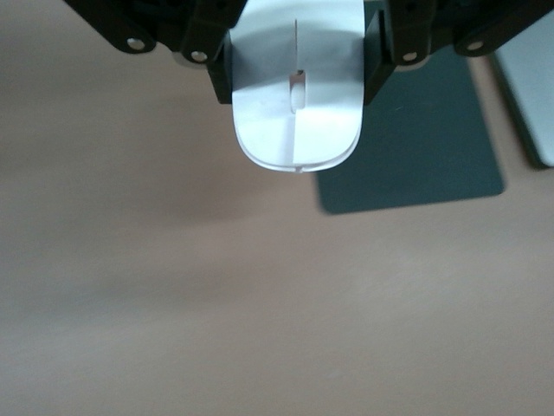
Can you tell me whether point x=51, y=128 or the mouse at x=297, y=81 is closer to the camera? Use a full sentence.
In the comparison between point x=51, y=128 and the mouse at x=297, y=81, the closer to the camera is the mouse at x=297, y=81.
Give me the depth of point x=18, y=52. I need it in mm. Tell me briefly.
In this image, the depth of point x=18, y=52 is roughly 308mm.
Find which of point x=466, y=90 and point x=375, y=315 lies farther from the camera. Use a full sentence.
Seen from the camera, of point x=466, y=90 and point x=375, y=315 the further one is point x=466, y=90.
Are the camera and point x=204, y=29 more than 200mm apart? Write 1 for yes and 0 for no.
0
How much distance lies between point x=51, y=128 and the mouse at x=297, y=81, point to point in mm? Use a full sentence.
The Euclidean distance from point x=51, y=128 to the mouse at x=297, y=81 measures 260mm.
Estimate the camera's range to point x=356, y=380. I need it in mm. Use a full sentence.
Seen from the camera, point x=356, y=380 lies at a depth of 248mm.
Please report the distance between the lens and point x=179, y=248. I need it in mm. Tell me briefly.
Point x=179, y=248 lies at roughly 269mm from the camera.
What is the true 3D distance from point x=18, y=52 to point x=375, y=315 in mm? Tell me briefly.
Going straight from point x=18, y=52 to point x=375, y=315 covers 391mm.
